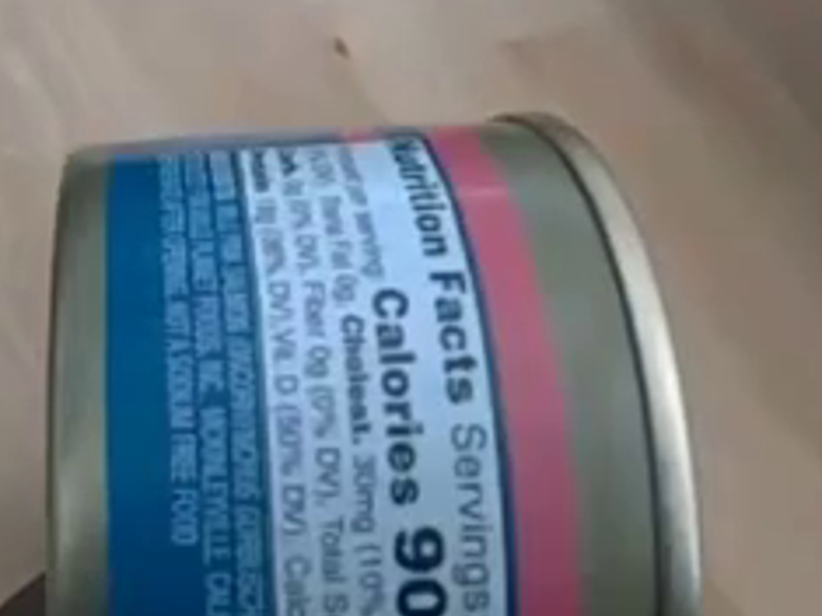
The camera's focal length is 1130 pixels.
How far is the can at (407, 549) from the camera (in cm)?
7.9
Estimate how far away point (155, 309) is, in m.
0.082
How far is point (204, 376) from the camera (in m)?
0.080
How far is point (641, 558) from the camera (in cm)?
7.8
